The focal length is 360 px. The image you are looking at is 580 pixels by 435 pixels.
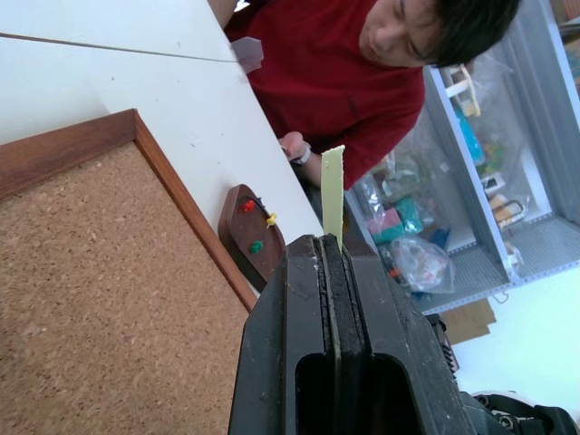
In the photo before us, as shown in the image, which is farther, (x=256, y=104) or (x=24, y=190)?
(x=256, y=104)

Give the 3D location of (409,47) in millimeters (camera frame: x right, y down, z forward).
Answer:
(233, -332, 695)

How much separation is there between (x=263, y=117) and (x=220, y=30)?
0.486ft

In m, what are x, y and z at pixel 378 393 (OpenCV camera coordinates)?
(0.015, 0.030, 0.061)

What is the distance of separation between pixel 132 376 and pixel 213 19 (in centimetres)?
53.9

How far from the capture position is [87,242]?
6.34 inches

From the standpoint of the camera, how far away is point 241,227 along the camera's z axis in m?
0.32

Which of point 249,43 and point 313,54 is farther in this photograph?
point 313,54

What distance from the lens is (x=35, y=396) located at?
0.12 metres

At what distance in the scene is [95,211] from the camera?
0.17 m

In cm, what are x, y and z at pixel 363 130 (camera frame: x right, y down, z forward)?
(18.1, -21.5, 87.9)

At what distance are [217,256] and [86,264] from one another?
0.343 feet

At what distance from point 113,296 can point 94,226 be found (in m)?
0.04

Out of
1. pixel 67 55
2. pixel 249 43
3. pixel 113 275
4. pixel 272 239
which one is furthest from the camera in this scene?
pixel 249 43

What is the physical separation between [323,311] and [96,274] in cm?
13.2

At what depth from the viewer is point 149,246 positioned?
197 millimetres

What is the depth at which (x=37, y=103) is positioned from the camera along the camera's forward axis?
177 millimetres

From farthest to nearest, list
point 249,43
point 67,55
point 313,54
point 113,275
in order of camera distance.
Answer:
point 313,54
point 249,43
point 67,55
point 113,275

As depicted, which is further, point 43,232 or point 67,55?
point 67,55

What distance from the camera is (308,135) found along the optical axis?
88.2 cm

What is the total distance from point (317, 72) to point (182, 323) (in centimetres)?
75.0

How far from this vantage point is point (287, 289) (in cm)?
6.9

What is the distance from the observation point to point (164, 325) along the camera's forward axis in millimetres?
184
